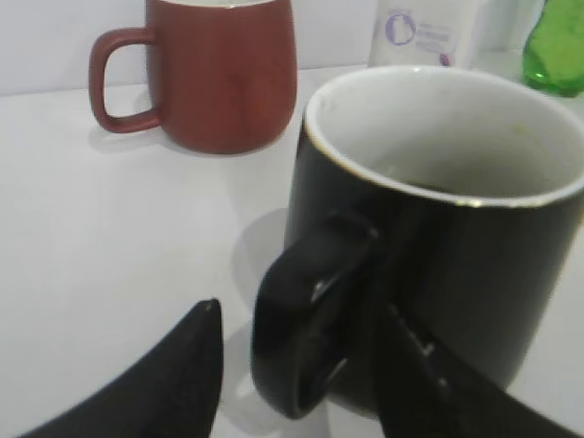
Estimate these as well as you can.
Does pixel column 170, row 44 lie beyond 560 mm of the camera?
No.
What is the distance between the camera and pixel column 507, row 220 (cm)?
Its depth is about 10.7 cm.
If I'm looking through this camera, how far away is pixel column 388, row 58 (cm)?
The depth is 26.6 cm.
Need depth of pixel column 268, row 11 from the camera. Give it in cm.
It's about 23.8 cm away.
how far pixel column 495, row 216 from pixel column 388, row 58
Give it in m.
It's about 0.183 m.
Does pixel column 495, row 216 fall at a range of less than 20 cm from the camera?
Yes.
